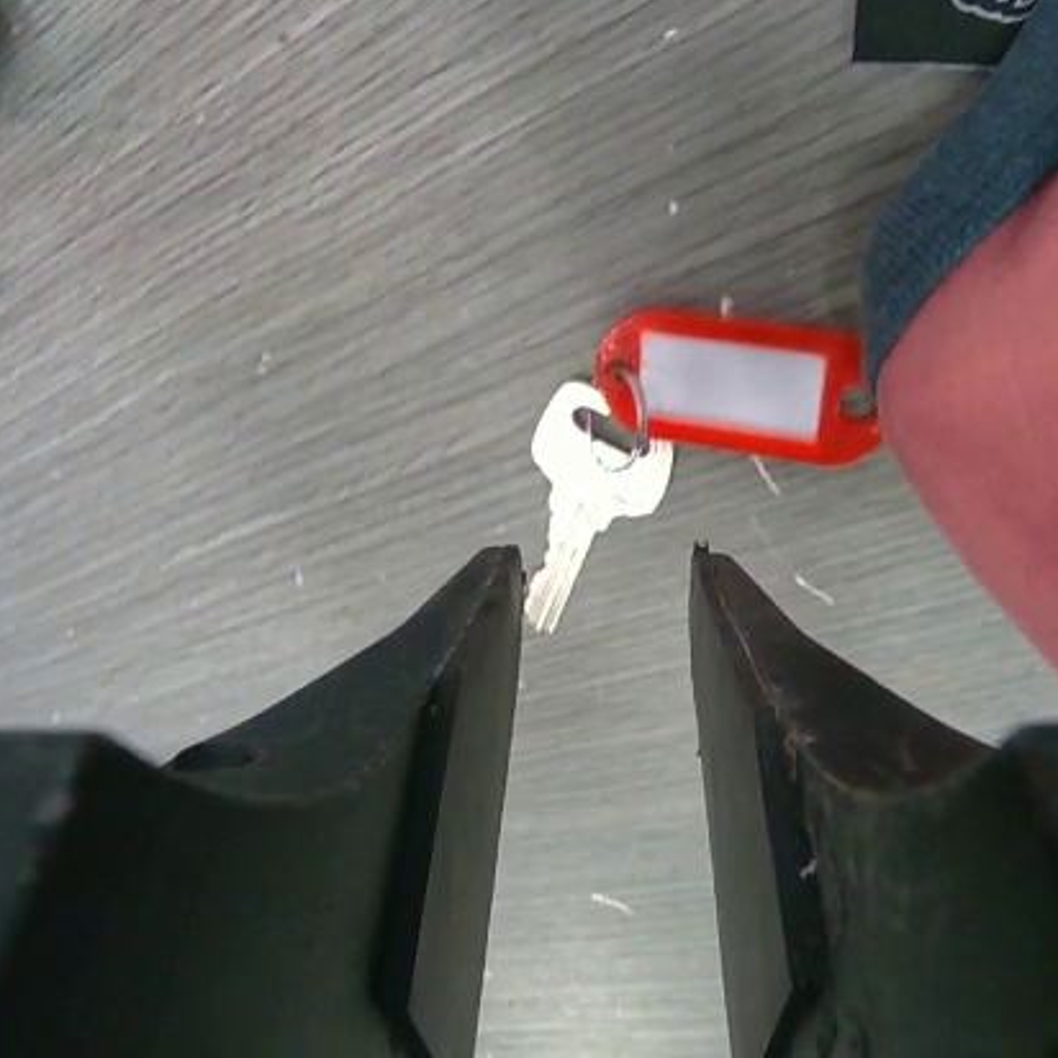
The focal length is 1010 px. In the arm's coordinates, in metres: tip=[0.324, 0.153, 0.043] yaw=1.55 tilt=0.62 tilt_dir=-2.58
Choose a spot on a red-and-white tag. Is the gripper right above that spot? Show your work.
Red-and-white tag: pixel (725, 383)
Where the gripper would land: (667, 501)
Gap right in the image ≈ 0.011 m
Gap up in the image ≈ 0.023 m
Image right, in the arm's axes = (cos(yaw), sin(yaw)) = (cos(1.55), sin(1.55)) = (0.021, 1.000)
Image up, in the arm's axes = (-sin(yaw), cos(yaw)) = (-1.000, 0.021)
Move = gap right × image right + gap up × image up = 0.011 × (0.021, 1.000) + 0.023 × (-1.000, 0.021) = (-0.023, 0.011) m
New position = tip + move = (0.324, 0.153) + (-0.023, 0.011) = (0.301, 0.164) m
Length of the move = √((-0.023)² + 0.011²) = 0.025 m
Lined up (within 0.02 m)? 0.025 ≥ 0.02, so no
